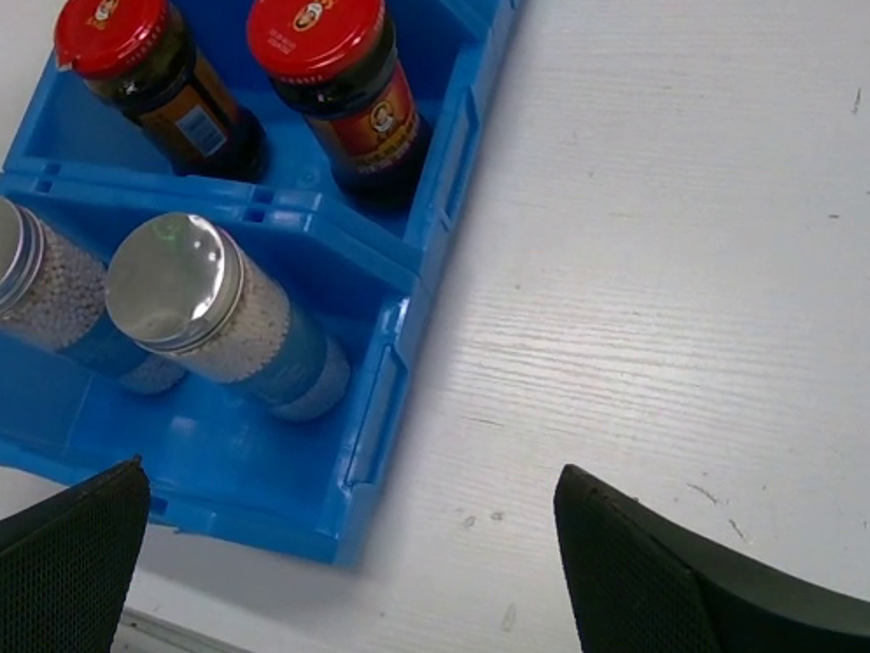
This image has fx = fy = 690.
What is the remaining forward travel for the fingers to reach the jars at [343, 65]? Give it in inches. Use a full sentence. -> Measured along the approach axis, the fingertips are short of the jars at [343, 65] by 9.0 inches.
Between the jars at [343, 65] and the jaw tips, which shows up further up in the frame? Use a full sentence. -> In the frame, the jars at [343, 65] appears further up.
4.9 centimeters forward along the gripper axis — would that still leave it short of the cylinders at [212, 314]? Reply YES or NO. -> YES
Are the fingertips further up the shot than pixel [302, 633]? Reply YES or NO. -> YES.
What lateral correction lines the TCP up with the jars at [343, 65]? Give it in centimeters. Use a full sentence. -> The left/right displacement of the jars at [343, 65] relative to the tool tip is 1.1 centimeters to the left.
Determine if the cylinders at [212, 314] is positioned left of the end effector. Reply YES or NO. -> YES
